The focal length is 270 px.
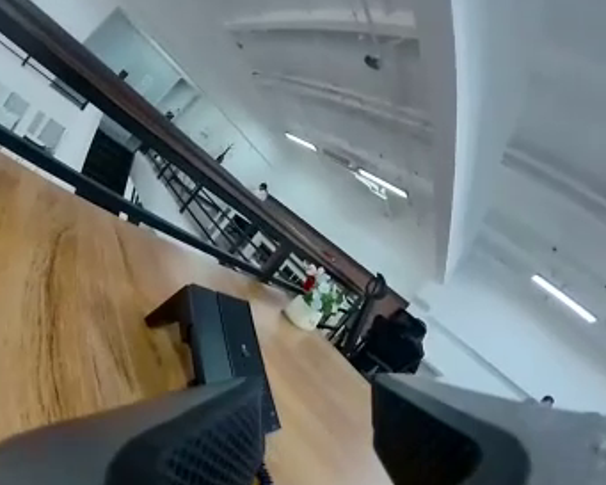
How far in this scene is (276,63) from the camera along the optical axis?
4.99 metres

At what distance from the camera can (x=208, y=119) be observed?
6.03 m

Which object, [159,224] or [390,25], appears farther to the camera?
[390,25]

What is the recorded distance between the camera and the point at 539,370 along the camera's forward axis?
12.090ft

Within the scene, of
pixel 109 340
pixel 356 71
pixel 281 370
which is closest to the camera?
pixel 109 340

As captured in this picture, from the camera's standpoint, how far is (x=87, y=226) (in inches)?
15.62

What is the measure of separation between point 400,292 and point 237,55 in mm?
6645

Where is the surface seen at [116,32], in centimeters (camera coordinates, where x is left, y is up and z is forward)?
(392.6, 435.4, 405.8)

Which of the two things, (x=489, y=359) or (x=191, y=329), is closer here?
(x=191, y=329)

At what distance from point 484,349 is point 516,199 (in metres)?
2.83

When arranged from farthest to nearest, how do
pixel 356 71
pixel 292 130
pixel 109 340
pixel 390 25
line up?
pixel 292 130
pixel 356 71
pixel 390 25
pixel 109 340

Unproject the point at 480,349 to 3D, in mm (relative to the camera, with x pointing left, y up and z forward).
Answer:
(-3314, -2020, 4277)

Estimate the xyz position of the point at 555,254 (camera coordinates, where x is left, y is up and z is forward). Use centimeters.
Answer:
(-404.5, -21.9, 332.9)

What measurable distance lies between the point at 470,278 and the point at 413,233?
1.47 metres

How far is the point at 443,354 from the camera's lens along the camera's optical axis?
180.86 inches

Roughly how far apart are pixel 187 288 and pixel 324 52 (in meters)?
4.68

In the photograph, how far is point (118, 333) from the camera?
275mm

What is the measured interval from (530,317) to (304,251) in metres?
5.30

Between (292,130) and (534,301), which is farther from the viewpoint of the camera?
(292,130)

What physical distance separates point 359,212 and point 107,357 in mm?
5984

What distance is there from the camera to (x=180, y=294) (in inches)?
12.20

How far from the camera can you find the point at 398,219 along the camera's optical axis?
560.5 cm

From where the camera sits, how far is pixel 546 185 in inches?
101.42
